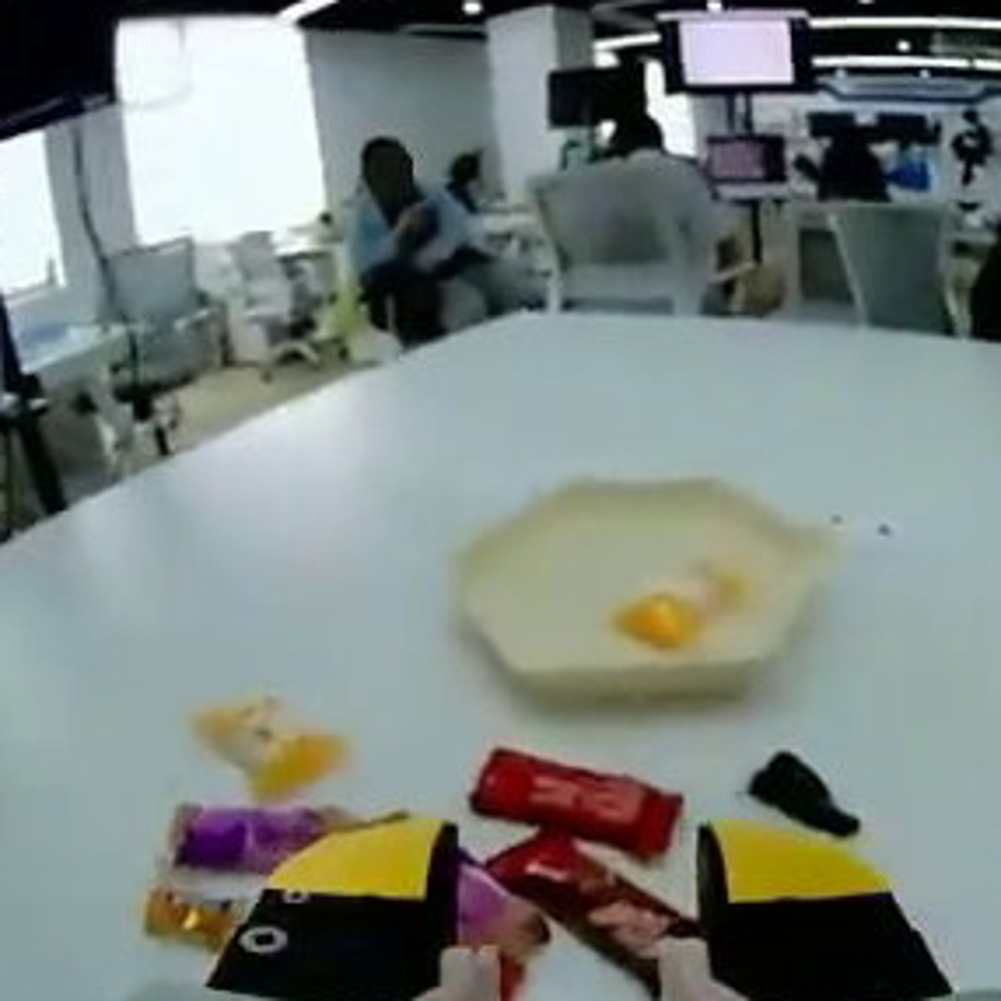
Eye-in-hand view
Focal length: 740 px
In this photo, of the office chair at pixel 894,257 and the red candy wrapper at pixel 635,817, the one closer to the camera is the red candy wrapper.
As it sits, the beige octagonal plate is 0.03 meters tall.
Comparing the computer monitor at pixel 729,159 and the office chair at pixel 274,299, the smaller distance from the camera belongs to the computer monitor.
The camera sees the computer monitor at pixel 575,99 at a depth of 3.69 meters.
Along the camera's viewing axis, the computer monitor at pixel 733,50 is 2.46 meters out.
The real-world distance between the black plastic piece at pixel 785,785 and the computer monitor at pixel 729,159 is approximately 2.83 meters.
